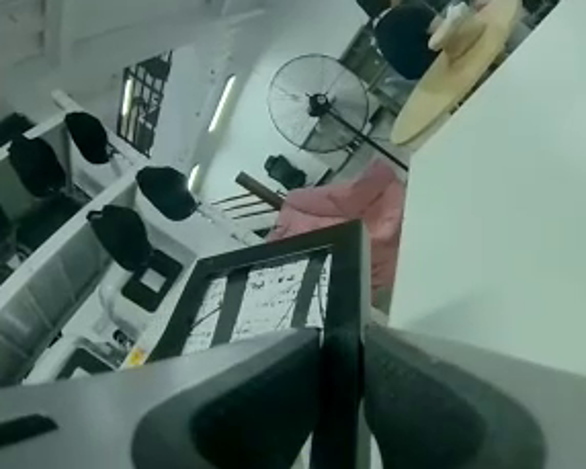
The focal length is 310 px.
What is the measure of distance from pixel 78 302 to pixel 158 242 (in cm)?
56.0

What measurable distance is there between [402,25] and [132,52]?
225.4 cm

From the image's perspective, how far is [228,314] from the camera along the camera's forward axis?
0.151 meters

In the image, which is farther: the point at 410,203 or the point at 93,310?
the point at 93,310

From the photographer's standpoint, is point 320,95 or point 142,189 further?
point 320,95

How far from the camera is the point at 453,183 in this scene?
12.86 inches

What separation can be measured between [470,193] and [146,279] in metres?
1.149

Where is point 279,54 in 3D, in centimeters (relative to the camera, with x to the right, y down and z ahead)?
(-26.5, -264.9, 409.6)

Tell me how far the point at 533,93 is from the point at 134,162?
4.297 feet

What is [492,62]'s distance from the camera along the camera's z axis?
552 millimetres

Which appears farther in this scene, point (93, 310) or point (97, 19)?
point (97, 19)

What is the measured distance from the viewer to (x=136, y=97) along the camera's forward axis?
166.68 inches

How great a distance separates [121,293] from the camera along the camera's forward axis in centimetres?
107.1

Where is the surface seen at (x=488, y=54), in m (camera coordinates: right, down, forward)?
(0.456, -0.416, 0.552)

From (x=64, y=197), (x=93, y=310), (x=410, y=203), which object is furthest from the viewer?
(x=93, y=310)

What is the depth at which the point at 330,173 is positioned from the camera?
5.204 m

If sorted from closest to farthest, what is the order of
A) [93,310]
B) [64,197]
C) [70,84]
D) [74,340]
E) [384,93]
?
[74,340] < [64,197] < [93,310] < [70,84] < [384,93]

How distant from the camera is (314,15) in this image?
3559 millimetres

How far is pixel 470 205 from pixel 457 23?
0.708 m

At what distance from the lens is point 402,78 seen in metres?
1.352

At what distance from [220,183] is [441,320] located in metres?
6.106

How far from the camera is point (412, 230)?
361mm

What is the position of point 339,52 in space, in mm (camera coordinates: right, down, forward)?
(600, -2571, 3833)
